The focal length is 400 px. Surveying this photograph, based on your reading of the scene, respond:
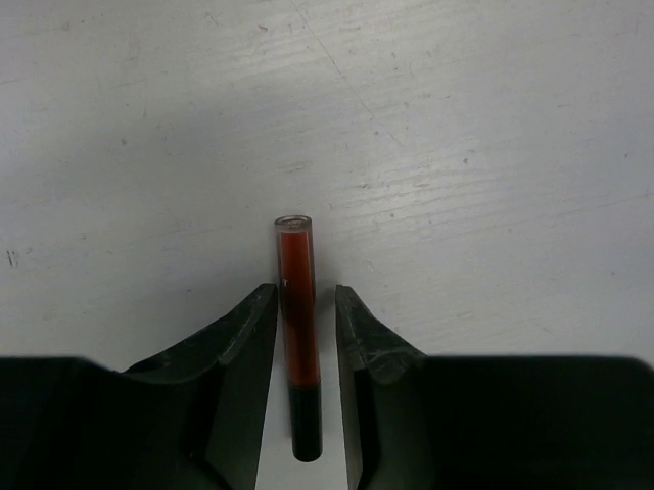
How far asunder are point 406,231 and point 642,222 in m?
0.100

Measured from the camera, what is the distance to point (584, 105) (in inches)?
5.63

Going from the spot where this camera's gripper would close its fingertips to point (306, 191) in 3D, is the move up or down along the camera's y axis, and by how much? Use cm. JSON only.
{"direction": "up", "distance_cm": 3.7}

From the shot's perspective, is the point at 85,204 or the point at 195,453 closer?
the point at 195,453

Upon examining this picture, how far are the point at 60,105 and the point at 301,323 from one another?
0.351 ft

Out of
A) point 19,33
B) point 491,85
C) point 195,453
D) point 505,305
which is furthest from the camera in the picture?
point 505,305

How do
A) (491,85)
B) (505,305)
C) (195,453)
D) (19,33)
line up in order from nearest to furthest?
1. (195,453)
2. (19,33)
3. (491,85)
4. (505,305)

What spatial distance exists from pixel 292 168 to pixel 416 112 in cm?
4.7

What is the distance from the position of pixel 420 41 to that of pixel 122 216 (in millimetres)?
116

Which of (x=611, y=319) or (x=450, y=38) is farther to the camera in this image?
(x=611, y=319)

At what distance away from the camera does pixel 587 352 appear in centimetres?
18.1

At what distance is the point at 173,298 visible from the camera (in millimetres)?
150

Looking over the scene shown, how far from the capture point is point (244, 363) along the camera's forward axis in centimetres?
8.9

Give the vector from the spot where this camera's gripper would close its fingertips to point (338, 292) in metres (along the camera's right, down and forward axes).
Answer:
(0.012, -0.002, -0.015)

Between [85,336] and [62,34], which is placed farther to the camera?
[85,336]

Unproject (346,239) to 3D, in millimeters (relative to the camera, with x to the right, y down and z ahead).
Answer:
(10, -4, 150)

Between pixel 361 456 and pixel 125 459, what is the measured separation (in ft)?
0.125

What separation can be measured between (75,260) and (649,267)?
0.229m

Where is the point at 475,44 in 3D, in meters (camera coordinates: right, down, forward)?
(0.052, -0.068, 0.132)

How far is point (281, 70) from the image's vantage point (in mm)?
128

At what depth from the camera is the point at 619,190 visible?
0.156 metres

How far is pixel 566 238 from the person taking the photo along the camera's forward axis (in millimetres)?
160

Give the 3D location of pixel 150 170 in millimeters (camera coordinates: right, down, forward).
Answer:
(-56, -26, 134)

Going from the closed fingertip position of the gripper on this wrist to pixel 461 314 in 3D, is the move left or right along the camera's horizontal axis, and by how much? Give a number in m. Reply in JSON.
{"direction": "right", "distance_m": 0.064}

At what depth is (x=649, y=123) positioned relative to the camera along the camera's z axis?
148 millimetres

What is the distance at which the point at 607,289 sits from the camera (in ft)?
0.560

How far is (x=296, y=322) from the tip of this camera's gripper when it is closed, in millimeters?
11
